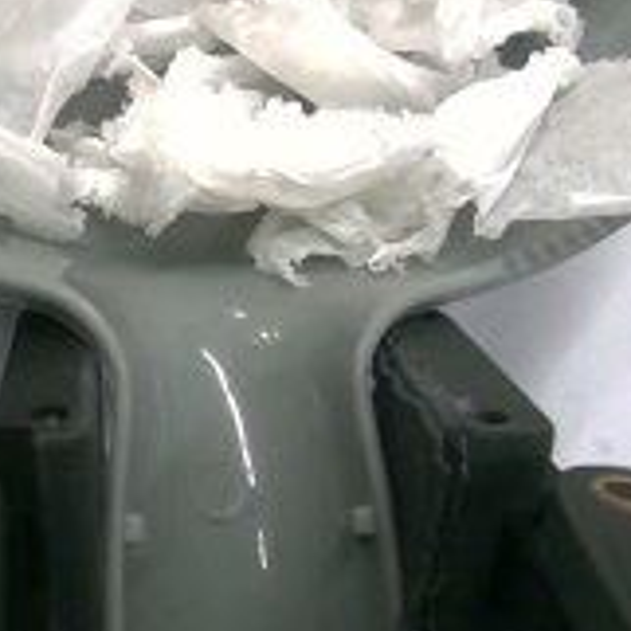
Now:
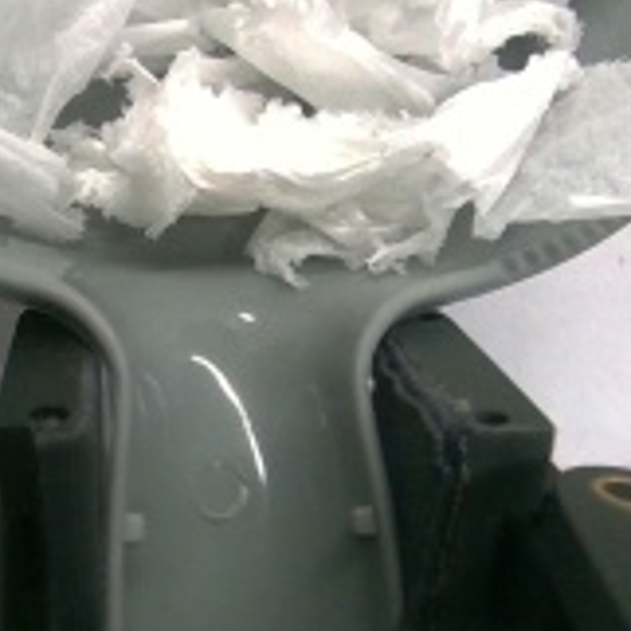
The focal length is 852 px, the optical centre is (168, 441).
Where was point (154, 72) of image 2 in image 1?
moved
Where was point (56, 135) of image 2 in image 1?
moved
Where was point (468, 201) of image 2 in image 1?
moved
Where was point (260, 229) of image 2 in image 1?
moved
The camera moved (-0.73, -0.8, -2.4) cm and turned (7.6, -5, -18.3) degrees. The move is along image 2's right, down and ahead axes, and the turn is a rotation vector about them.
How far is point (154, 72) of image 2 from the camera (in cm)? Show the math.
Same point in image 1: it moved, so can't triangulate
Depth ≈ 10.7 cm
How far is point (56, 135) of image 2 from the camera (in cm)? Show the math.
Same point in image 1: it moved, so can't triangulate
Depth ≈ 10.6 cm
